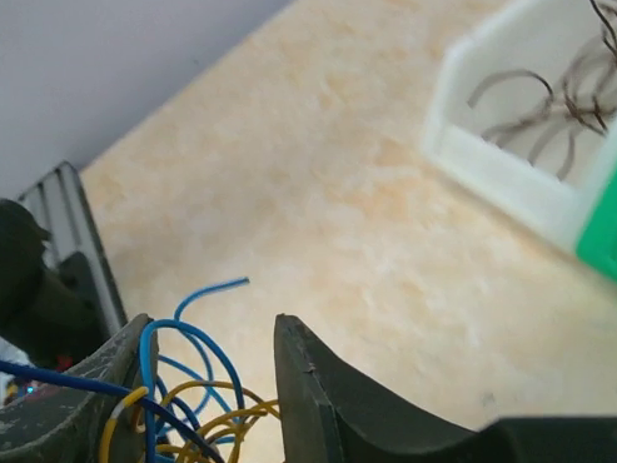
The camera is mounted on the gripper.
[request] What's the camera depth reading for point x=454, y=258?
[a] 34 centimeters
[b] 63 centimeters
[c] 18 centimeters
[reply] [a]
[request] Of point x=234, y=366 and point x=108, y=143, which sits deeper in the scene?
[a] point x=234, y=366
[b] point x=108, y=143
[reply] [b]
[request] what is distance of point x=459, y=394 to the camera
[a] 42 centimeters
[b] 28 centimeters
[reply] [b]
